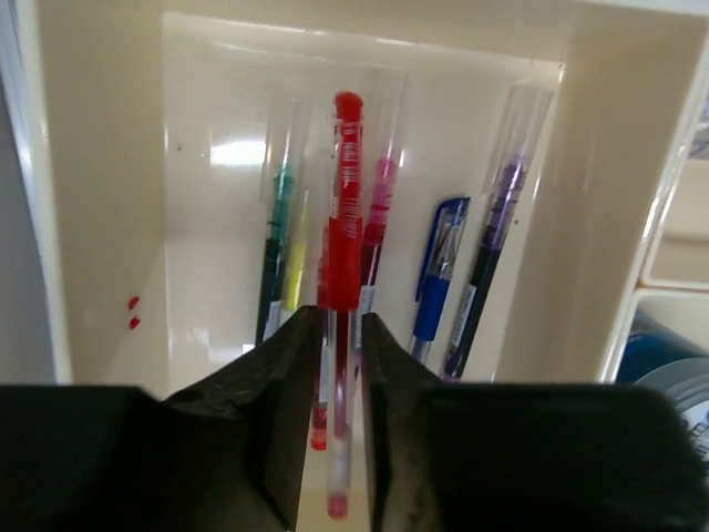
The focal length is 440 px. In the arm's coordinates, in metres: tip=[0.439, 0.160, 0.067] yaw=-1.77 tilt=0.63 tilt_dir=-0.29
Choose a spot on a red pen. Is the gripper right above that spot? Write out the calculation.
Red pen: at (346, 221)
Where the gripper would land: (336, 318)
Gap right in the image ≈ 0.003 m
Gap up in the image ≈ 0.034 m
Image right, in the arm's axes = (cos(yaw), sin(yaw)) = (cos(-1.77), sin(-1.77)) = (-0.198, -0.980)
Image up, in the arm's axes = (-sin(yaw), cos(yaw)) = (0.980, -0.198)
Move = gap right × image right + gap up × image up = 0.003 × (-0.198, -0.980) + 0.034 × (0.980, -0.198) = (0.033, -0.010) m
New position = tip + move = (0.439, 0.160) + (0.033, -0.010) = (0.472, 0.150) m
Length of the move = √(0.033² + (-0.010)²) = 0.034 m
Lined up (within 0.02 m)? 0.034 ≥ 0.02, so no
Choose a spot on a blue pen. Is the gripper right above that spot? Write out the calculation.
Blue pen: at (451, 213)
Where the gripper would land: (336, 318)
Gap right in the image ≈ 0.049 m
Gap up in the image ≈ 0.031 m
Image right, in the arm's axes = (cos(yaw), sin(yaw)) = (cos(-1.77), sin(-1.77)) = (-0.198, -0.980)
Image up, in the arm's axes = (-sin(yaw), cos(yaw)) = (0.980, -0.198)
Move = gap right × image right + gap up × image up = 0.049 × (-0.198, -0.980) + 0.031 × (0.980, -0.198) = (0.021, -0.054) m
New position = tip + move = (0.439, 0.160) + (0.021, -0.054) = (0.460, 0.106) m
Length of the move = √(0.021² + (-0.054)²) = 0.058 m
Lined up (within 0.02 m)? 0.058 ≥ 0.02, so no
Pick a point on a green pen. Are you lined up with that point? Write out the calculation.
Green pen: at (284, 182)
Where the gripper would land: (336, 318)
Gap right in the image ≈ -0.020 m
Gap up in the image ≈ 0.044 m
Image right, in the arm's axes = (cos(yaw), sin(yaw)) = (cos(-1.77), sin(-1.77)) = (-0.198, -0.980)
Image up, in the arm's axes = (-sin(yaw), cos(yaw)) = (0.980, -0.198)
Move = gap right × image right + gap up × image up = -0.020 × (-0.198, -0.980) + 0.044 × (0.980, -0.198) = (0.047, 0.011) m
New position = tip + move = (0.439, 0.160) + (0.047, 0.011) = (0.486, 0.171) m
Length of the move = √(0.047² + 0.011²) = 0.048 m
Lined up (within 0.02 m)? 0.048 ≥ 0.02, so no
